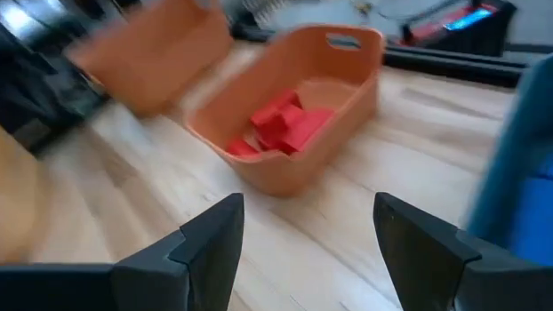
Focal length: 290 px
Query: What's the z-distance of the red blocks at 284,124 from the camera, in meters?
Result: 0.319 m
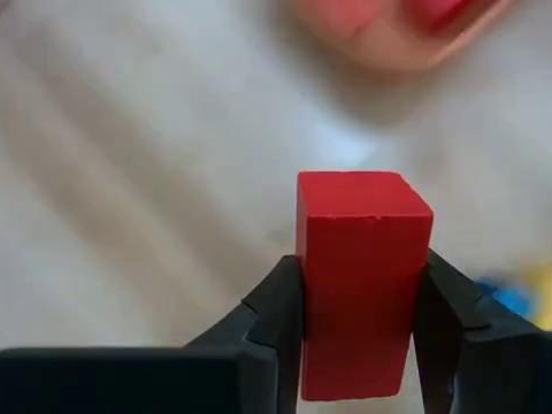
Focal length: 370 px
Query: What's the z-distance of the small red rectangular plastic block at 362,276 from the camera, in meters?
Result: 0.087 m
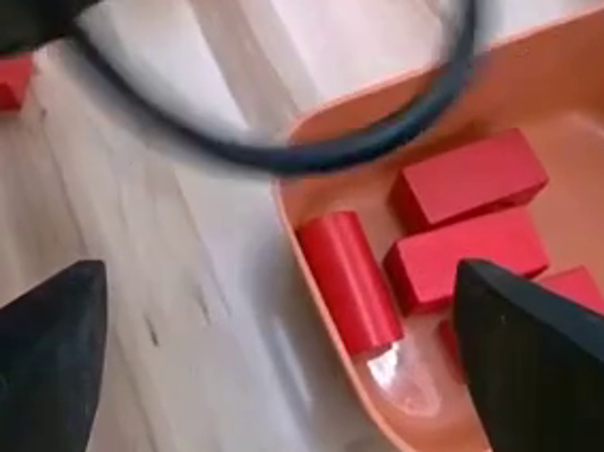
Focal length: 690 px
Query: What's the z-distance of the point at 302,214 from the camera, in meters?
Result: 0.329 m
